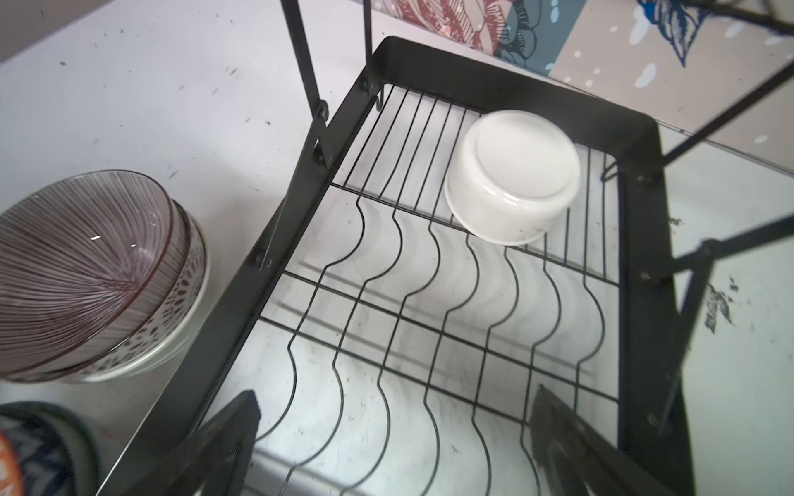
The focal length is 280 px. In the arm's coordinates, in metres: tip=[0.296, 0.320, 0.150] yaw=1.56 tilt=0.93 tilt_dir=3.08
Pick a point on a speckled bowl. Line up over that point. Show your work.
Speckled bowl: at (168, 331)
Spot straight below the gripper: (380, 396)
Gap right in the image ~ -0.127 m
Gap up in the image ~ 0.034 m
Image right, in the arm's axes = (cos(yaw), sin(yaw)) = (cos(1.56), sin(1.56)) = (0.011, 1.000)
Image up, in the arm's axes = (-sin(yaw), cos(yaw)) = (-1.000, 0.011)
Move = gap right * image right + gap up * image up = -0.127 * (0.011, 1.000) + 0.034 * (-1.000, 0.011) = (-0.035, -0.127) m
Goal = tip + move = (0.296, 0.320) + (-0.035, -0.127) = (0.261, 0.193) m
Length of the move = sqrt((-0.035)**2 + (-0.127)**2) = 0.132 m
Lined up before moving (within 0.02 m)? 0.132 >= 0.02, so no
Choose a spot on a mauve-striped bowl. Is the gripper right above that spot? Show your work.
Mauve-striped bowl: at (82, 261)
Spot straight below the gripper: (380, 396)
Gap right in the image ~ -0.207 m
Gap up in the image ~ 0.079 m
Image right, in the arm's axes = (cos(yaw), sin(yaw)) = (cos(1.56), sin(1.56)) = (0.011, 1.000)
Image up, in the arm's axes = (-sin(yaw), cos(yaw)) = (-1.000, 0.011)
Move = gap right * image right + gap up * image up = -0.207 * (0.011, 1.000) + 0.079 * (-1.000, 0.011) = (-0.081, -0.206) m
Goal = tip + move = (0.296, 0.320) + (-0.081, -0.206) = (0.215, 0.114) m
Length of the move = sqrt((-0.081)**2 + (-0.206)**2) = 0.221 m
Lined up (within 0.02 m)? 0.221 >= 0.02, so no
